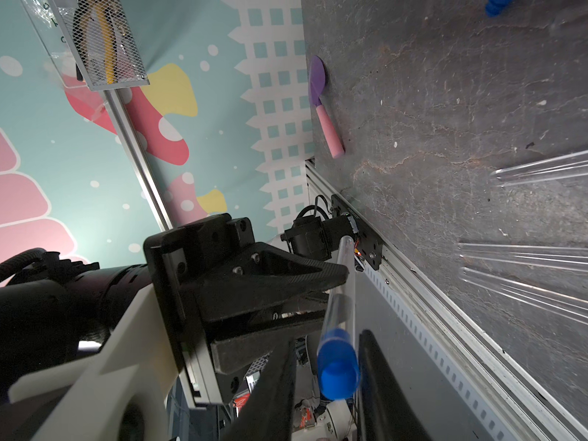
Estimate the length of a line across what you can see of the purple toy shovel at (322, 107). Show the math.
True span ≈ 20.9 cm
Opposite edges: (311, 59), (335, 157)
Span in pixels = √((335 − 311)² + (157 − 59)²) = 101 px
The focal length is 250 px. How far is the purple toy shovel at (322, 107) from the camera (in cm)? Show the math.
Depth = focal length × true span / span in pixels = 250 × 20.9 / 101 = 51.7 cm
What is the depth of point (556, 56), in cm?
16.4
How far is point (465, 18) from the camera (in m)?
0.214
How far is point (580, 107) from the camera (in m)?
0.160
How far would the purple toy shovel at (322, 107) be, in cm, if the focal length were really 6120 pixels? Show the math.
Depth = focal length × true span / span in pixels = 6120 × 20.9 / 101 = 1266.4 cm
